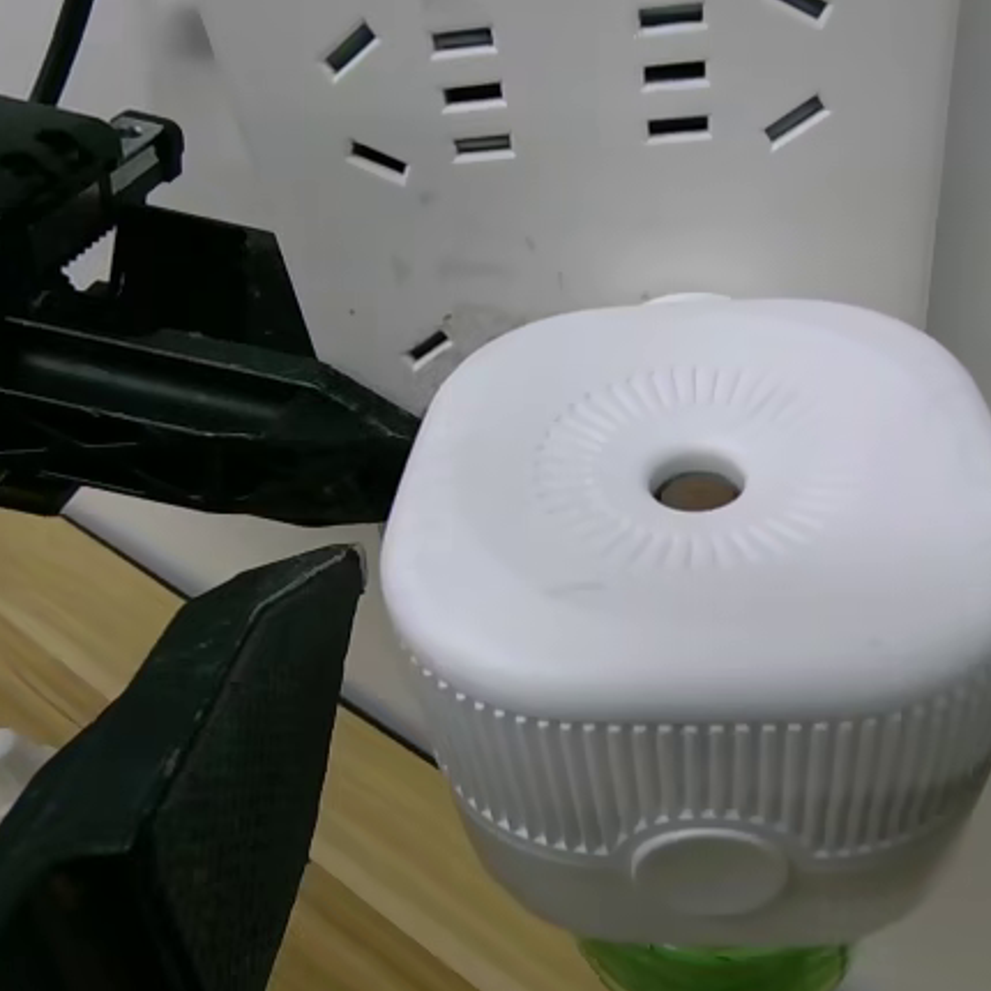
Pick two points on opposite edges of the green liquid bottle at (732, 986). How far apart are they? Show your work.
Physical span ≈ 2.7 cm
Endpoints: (606, 984), (832, 988)
Span in the image = √((832 − 606)² + (988 − 984)²) = 226 px
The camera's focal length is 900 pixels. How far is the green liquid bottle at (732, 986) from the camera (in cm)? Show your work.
Distance from the camera = focal length × physical span / span in the image = 900 × 2.7 / 226 = 10.8 cm
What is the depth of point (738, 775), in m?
0.07
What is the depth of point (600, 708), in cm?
6.6
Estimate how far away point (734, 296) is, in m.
0.12
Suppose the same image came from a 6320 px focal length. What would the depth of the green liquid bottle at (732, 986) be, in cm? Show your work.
Distance from the camera = focal length × physical span / span in the image = 6320 × 2.7 / 226 = 75.5 cm
